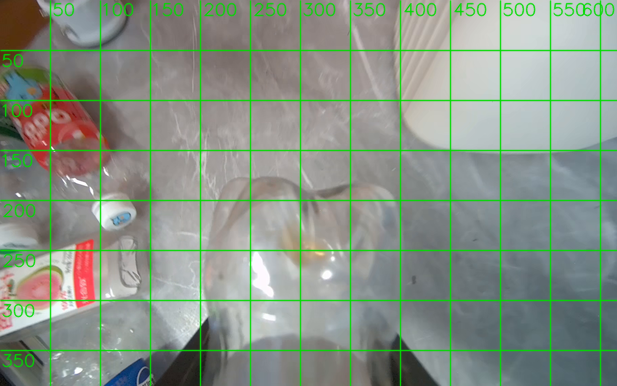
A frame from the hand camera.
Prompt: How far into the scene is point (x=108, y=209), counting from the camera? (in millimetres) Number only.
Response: 203

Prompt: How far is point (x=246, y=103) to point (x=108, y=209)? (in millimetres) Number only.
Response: 176

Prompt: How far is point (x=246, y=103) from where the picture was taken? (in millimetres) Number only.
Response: 274

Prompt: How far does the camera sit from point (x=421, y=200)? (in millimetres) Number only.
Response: 240

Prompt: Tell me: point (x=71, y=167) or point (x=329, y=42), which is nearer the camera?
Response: point (x=71, y=167)

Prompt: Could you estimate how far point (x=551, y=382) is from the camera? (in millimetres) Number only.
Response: 202

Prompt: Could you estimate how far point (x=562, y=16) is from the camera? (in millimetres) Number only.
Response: 108

